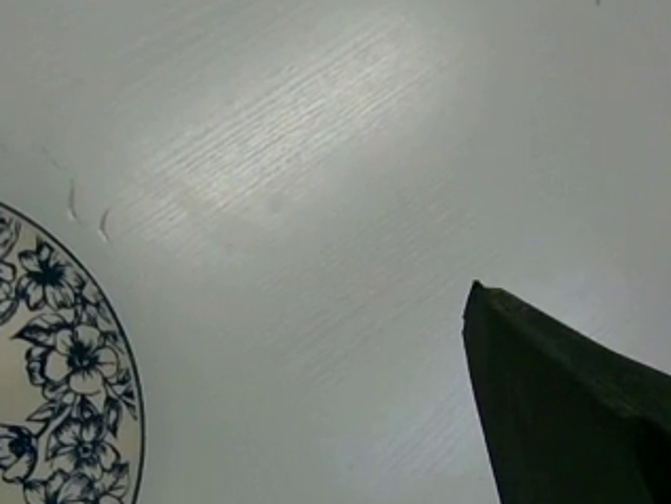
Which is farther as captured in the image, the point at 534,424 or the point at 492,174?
the point at 492,174

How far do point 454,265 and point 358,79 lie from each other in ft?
0.35

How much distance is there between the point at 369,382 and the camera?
0.41m

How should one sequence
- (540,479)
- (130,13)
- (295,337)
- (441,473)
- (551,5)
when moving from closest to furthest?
(540,479) < (130,13) < (295,337) < (441,473) < (551,5)

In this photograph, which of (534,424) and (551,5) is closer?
(534,424)

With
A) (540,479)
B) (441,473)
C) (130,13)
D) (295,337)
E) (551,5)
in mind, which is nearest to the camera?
(540,479)

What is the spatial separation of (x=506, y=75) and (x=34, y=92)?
0.793 ft

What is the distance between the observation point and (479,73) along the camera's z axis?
1.436 feet

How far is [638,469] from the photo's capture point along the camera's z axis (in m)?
0.09

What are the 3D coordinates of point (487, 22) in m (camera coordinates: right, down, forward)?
(0.080, -0.122, 0.440)

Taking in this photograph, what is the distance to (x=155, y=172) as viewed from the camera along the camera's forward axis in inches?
14.77

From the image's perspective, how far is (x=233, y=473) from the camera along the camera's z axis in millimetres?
385

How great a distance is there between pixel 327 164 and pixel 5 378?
0.18m

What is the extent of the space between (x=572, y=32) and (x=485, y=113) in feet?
0.24

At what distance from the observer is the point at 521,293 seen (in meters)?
0.44

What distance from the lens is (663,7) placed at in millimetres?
481

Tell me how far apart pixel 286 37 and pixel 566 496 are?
0.33 metres

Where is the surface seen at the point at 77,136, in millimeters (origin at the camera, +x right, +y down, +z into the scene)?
(-116, -52, 363)

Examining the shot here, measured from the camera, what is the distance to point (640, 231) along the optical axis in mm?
471

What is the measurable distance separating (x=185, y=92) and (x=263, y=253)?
84 millimetres

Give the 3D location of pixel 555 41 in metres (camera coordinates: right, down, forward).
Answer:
(0.119, -0.115, 0.455)

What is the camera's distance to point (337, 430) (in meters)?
0.40

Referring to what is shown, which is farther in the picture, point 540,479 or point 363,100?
point 363,100
